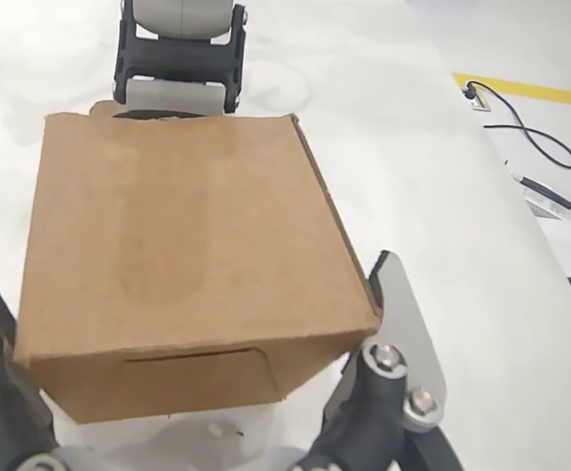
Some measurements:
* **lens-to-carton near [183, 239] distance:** 9.5 cm
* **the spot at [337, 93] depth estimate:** 30.8 cm
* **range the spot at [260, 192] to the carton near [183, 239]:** 2.7 cm
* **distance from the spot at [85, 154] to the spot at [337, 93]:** 24.7 cm
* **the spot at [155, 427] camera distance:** 13.1 cm
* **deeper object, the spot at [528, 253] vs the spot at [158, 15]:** The spot at [528, 253]
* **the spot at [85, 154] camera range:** 9.7 cm
